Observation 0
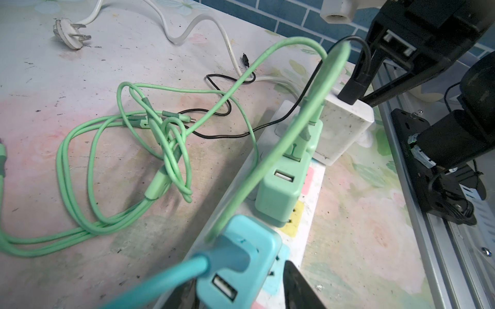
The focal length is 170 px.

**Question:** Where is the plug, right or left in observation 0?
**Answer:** left

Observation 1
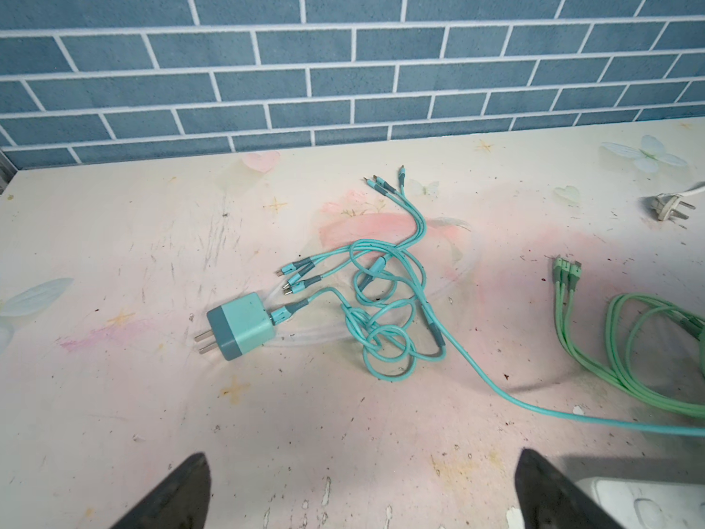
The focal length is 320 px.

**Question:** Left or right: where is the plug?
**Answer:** left

